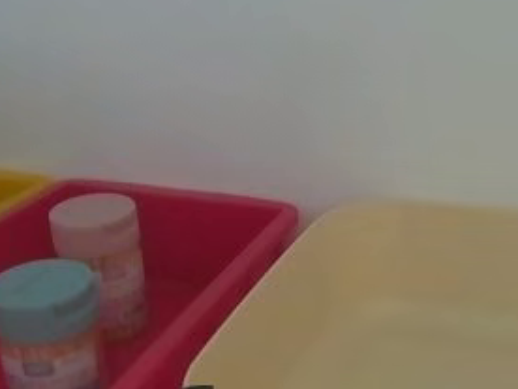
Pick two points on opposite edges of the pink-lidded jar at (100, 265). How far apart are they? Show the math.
Real span ≈ 8.8 cm
Opposite edges: (89, 194), (113, 338)
Span in pixels = √((113 - 89)² + (338 - 194)²) = 146 px
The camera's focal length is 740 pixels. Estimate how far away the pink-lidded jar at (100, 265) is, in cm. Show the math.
Depth = focal length · real span / span in pixels = 740 · 8.8 / 146 = 44.6 cm
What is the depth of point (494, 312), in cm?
46.7
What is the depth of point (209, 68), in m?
0.468
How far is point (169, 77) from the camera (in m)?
0.478
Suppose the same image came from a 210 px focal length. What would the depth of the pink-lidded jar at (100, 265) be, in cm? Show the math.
Depth = focal length · real span / span in pixels = 210 · 8.8 / 146 = 12.7 cm
